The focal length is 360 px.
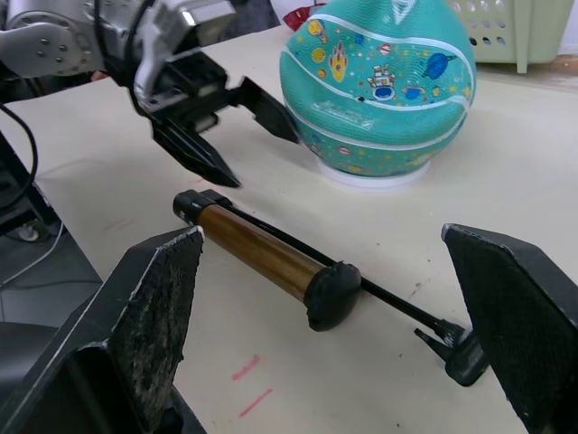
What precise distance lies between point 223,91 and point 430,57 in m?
0.161

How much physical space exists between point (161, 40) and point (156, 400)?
22.9cm

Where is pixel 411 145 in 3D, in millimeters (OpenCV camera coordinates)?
(96, -53, 273)

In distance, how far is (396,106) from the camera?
27.5 cm

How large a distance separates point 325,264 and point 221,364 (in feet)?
0.322

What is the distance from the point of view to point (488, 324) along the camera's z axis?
8.1 cm

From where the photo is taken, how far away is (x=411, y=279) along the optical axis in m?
0.245

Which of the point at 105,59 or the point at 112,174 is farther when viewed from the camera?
the point at 112,174

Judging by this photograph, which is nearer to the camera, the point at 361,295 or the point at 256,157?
the point at 361,295

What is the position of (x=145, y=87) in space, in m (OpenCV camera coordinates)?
(-0.102, -0.091, 0.253)

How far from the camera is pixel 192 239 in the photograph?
0.095 meters

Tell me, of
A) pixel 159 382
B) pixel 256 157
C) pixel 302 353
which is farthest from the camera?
pixel 256 157

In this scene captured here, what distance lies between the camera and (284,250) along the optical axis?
247 millimetres

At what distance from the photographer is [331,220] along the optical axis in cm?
30.5

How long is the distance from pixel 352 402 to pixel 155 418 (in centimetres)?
14.9

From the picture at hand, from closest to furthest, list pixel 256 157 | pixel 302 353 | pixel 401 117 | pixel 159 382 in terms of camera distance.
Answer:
1. pixel 159 382
2. pixel 302 353
3. pixel 401 117
4. pixel 256 157

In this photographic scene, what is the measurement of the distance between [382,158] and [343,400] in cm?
18.2

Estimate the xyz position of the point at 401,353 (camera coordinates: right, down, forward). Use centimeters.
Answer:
(6.7, 8.2, 20.6)

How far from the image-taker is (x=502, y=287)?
74 mm

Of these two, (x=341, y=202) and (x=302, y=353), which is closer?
(x=302, y=353)

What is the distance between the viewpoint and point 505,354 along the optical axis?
0.074 meters

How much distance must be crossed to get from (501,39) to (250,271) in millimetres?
468

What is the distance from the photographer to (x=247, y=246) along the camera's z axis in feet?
0.858
